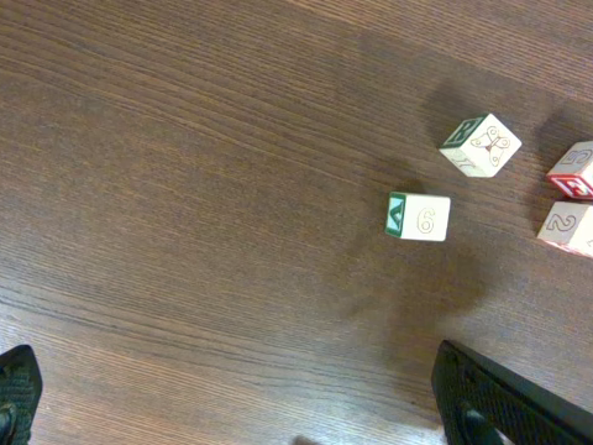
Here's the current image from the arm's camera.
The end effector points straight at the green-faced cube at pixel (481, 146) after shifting 15.9cm right and 0.3cm up.
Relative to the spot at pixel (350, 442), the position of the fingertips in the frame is higher.
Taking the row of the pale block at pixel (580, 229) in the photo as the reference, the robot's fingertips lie below it.
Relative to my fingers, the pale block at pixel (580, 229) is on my right.
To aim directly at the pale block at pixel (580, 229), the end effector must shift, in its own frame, down.
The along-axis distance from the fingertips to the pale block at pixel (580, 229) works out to 17.3cm.
